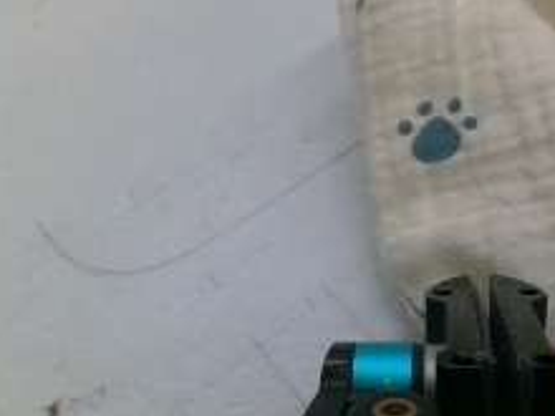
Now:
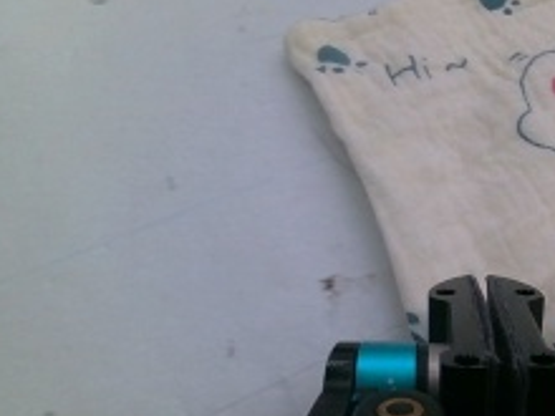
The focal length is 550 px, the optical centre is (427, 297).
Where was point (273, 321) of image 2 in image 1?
out of view
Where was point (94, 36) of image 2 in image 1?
out of view
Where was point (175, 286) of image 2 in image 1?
out of view
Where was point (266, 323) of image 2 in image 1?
out of view
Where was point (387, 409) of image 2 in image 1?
on the gripper
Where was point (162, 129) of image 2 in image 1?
out of view
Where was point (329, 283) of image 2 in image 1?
[58, 407]
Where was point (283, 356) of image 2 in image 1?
out of view
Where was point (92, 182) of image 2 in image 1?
out of view
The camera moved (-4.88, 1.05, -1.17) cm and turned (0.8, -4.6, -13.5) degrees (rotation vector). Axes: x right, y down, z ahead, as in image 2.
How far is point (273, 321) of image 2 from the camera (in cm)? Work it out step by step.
Same point in image 1: out of view, so can't triangulate
Depth by eye ≈ 12.8 cm
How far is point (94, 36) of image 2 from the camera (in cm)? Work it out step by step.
Same point in image 1: out of view, so can't triangulate
Depth by eye ≈ 18.6 cm
